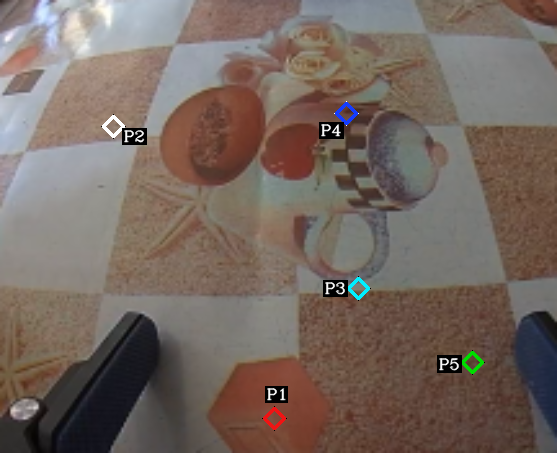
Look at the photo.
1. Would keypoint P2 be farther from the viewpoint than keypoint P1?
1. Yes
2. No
1
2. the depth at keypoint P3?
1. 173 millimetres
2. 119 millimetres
2
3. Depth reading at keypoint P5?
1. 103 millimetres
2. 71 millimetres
1
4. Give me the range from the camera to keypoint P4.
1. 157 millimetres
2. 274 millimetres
1
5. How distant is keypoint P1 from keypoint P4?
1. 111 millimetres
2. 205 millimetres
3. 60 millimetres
1
